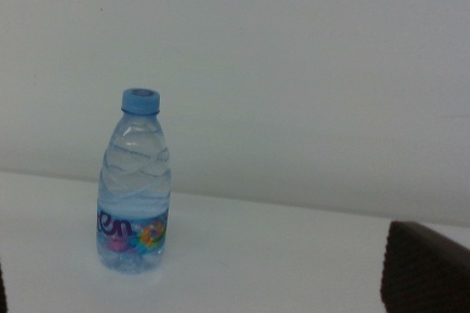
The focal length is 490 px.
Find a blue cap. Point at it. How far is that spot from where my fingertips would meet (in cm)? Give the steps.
Where the fingertips would meet: at (198, 280), depth ≈ 11.9 cm
Blue cap: at (141, 98), depth ≈ 39.4 cm
Forward = object depth − fingertip depth = 39.4 − 11.9 = 27.5 cm
Right of the fingertips ≈ -2.9 cm
Down from the fingertips ≈ -7.3 cm
Distance = √(forward² + right² + down²) = √(27.5² + (-2.9)² + (-7.3)²) = 28.6 cm
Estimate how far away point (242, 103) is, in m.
0.621
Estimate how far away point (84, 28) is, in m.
0.598
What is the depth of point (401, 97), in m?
0.607
